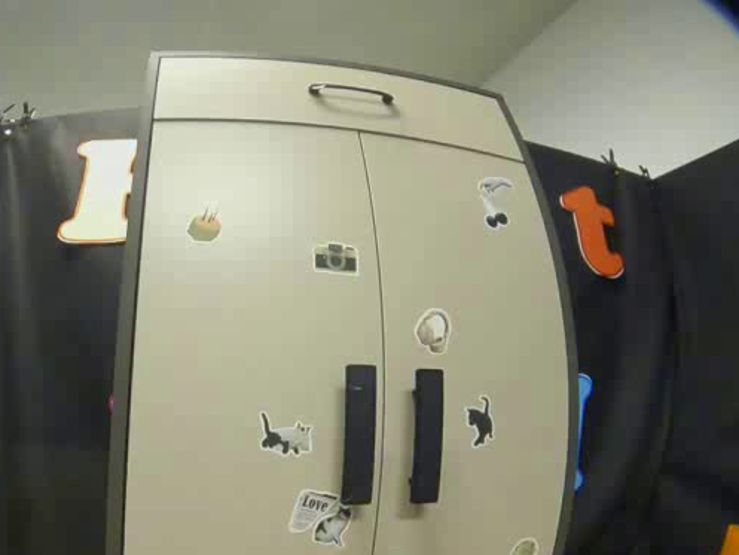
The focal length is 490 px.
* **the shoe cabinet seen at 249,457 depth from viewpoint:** 39.2 cm
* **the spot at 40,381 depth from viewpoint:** 70.4 cm
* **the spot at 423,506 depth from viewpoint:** 43.3 cm
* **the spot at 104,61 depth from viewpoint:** 106.2 cm
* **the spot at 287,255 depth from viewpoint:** 47.9 cm
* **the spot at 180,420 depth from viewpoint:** 38.1 cm
